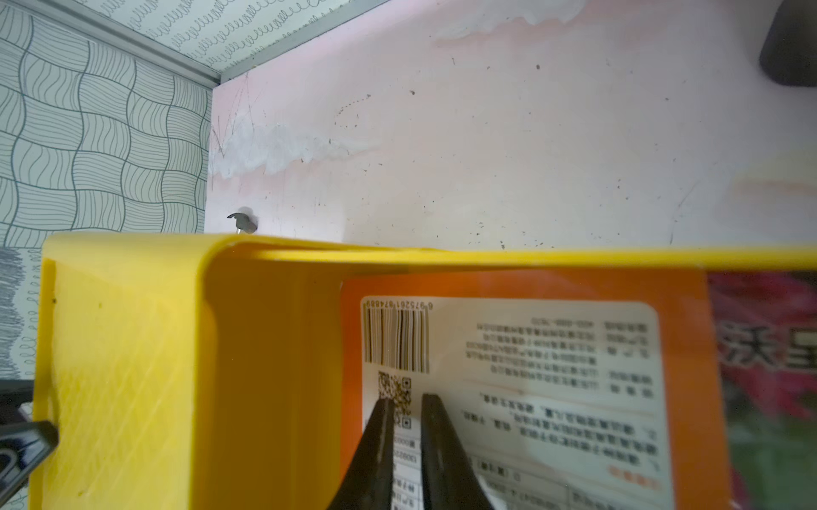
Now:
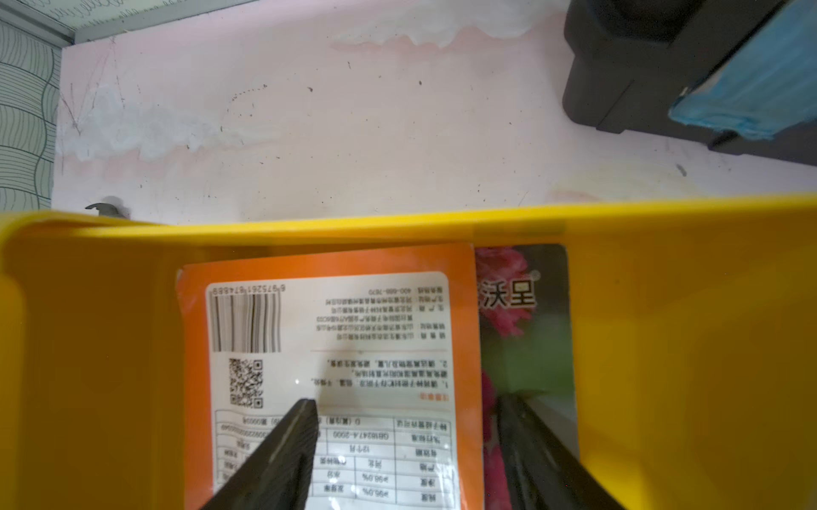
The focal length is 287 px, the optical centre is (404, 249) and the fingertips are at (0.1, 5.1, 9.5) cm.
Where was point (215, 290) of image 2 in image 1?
[368, 302]
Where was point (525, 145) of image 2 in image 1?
[691, 124]
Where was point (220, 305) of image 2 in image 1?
[372, 318]
